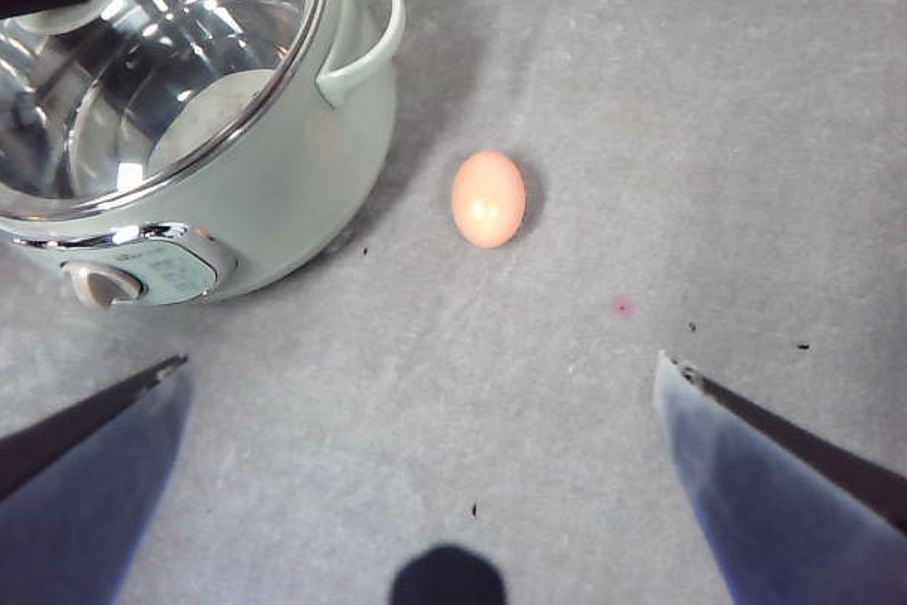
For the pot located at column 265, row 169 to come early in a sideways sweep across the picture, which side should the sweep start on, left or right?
Left
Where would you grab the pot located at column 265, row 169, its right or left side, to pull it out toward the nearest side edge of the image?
Left
